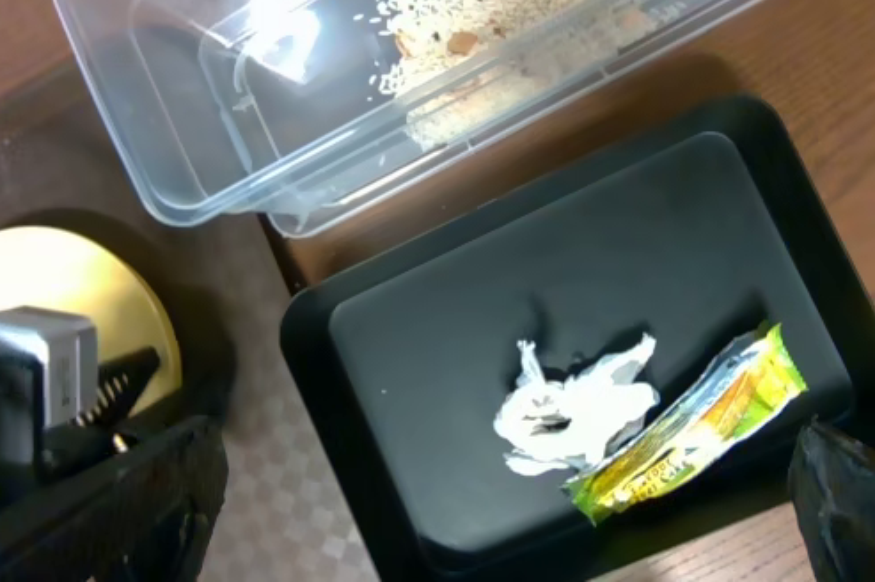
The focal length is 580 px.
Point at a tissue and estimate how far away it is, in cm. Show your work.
Location: (570, 407)
Edges: (500, 410), (659, 399)
Size in pixels = sqrt((659 - 500)^2 + (410 - 399)^2) = 159 px
Actual size: about 8.2 cm
Distance = focal length * actual size / size in pixels = 580 * 8.2 / 159 = 29.9 cm
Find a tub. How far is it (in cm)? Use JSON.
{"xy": [204, 174], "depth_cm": 26.7}
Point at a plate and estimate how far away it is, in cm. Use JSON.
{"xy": [45, 290], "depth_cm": 35.4}
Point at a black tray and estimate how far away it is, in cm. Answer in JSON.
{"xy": [469, 298], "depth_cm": 32.1}
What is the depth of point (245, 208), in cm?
25.9
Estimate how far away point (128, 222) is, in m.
0.351
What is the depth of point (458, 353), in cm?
32.1
